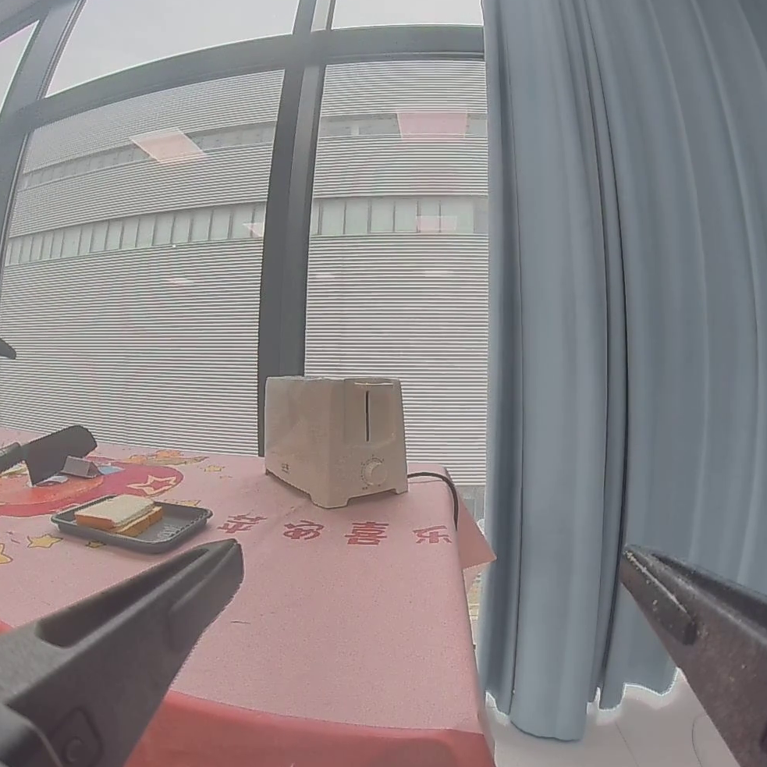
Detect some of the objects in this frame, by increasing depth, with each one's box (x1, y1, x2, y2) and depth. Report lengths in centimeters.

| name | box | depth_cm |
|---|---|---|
| bread slice | [75, 495, 154, 530] | 34.5 |
| dark gray tray | [52, 502, 212, 555] | 39.7 |

